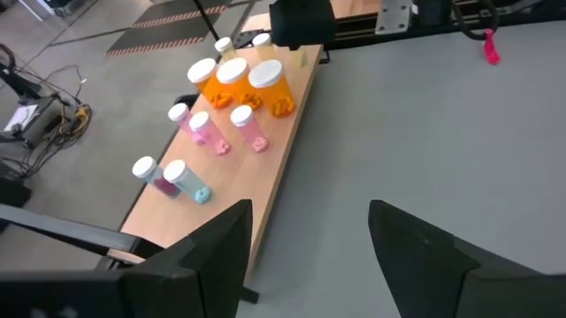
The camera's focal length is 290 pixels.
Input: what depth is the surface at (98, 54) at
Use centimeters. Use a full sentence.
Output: In this image, the depth of the surface at (98, 54) is roughly 322.1 centimeters.
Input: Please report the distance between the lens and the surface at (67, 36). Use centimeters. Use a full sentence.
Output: From where the picture was taken, the surface at (67, 36) is about 395.6 centimeters away.
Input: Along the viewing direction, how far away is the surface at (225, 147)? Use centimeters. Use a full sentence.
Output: Relative to the camera, the surface at (225, 147) sits at a depth of 39.1 centimeters.
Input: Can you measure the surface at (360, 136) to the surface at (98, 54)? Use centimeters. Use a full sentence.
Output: As the crow flies, the surface at (360, 136) to the surface at (98, 54) is 379.2 centimeters.
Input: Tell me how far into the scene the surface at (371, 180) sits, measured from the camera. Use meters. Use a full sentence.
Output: The distance from the camera to the surface at (371, 180) is 0.350 meters.
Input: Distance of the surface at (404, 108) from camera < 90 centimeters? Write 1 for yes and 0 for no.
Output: 1
